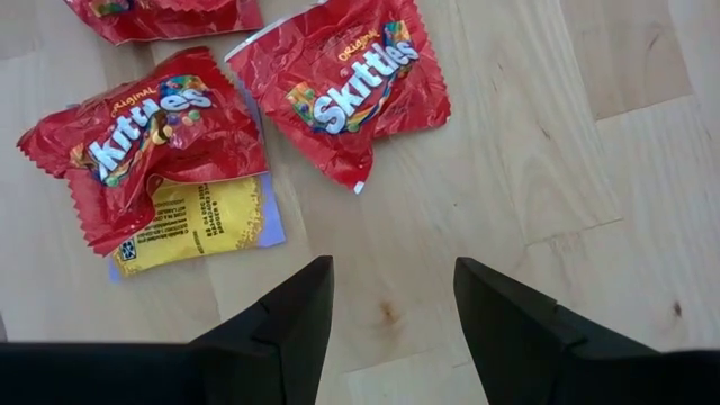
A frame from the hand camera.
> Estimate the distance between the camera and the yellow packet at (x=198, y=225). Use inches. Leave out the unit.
5.9
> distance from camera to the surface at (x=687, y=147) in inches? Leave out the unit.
6.5
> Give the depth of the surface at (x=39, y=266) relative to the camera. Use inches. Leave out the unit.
6.3
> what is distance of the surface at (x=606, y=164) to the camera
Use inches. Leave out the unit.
6.5
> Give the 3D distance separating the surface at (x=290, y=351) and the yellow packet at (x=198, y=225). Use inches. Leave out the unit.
4.1
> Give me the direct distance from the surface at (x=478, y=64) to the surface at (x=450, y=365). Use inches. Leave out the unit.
5.3
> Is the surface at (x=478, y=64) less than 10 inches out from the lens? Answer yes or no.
Yes
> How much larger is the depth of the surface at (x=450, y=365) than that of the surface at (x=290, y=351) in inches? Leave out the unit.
3.8
